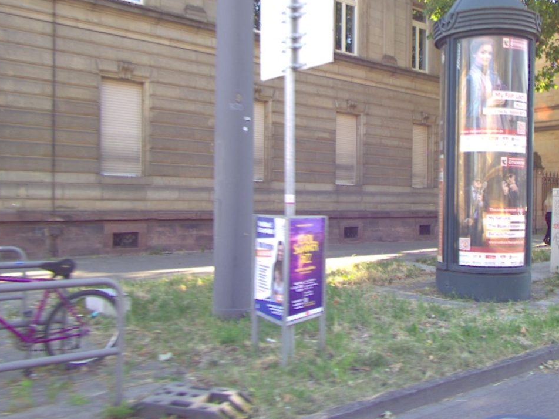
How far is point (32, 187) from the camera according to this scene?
12.3 meters

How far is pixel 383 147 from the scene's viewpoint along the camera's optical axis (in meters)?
18.3

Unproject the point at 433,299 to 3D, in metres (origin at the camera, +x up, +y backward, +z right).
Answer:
(-1.17, -7.72, 2.08)

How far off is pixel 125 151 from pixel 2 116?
2.67 m

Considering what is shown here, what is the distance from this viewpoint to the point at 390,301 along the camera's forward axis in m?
7.75

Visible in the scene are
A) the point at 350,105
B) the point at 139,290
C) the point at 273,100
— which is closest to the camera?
the point at 139,290

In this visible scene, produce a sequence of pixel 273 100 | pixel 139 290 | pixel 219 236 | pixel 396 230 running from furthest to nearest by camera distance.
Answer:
1. pixel 396 230
2. pixel 273 100
3. pixel 139 290
4. pixel 219 236

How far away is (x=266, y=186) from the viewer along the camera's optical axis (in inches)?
618

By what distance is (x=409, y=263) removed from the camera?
12.0 m

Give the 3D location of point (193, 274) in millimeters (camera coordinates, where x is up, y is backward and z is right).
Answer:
(-930, -8742, -1246)

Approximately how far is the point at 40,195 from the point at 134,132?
2.53m

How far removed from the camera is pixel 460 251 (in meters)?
8.88

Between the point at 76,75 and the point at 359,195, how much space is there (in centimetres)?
866

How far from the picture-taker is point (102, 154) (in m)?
13.5

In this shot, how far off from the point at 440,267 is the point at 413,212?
10.0m

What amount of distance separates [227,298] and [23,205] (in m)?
7.38

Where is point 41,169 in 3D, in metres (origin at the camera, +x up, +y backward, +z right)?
(0.80, -12.45, -4.84)

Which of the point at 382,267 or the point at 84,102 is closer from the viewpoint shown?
the point at 382,267

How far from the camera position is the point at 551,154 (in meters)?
26.1

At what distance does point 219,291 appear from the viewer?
21.7ft

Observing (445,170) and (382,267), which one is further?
(382,267)

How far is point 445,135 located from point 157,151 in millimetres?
7243
